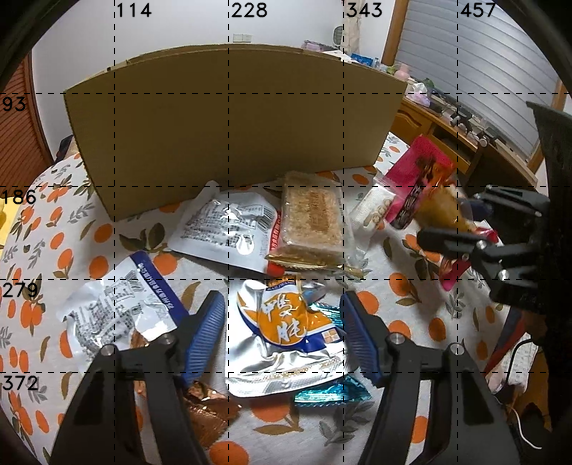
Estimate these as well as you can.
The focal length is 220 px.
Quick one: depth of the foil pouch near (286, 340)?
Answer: 101 millimetres
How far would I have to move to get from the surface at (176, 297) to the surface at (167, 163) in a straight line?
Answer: 95 millimetres
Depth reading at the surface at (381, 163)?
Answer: 274 millimetres
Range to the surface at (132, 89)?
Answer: 83 millimetres
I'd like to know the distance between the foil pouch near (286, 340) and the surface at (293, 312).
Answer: 15 millimetres
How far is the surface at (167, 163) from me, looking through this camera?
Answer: 138 millimetres
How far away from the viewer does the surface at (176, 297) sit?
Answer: 121 millimetres
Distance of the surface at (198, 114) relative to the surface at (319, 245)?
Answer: 118 millimetres
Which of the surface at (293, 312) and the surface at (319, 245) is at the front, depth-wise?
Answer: the surface at (293, 312)
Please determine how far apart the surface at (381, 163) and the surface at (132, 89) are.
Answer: 295 millimetres
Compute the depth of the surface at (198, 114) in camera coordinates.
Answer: 121 millimetres
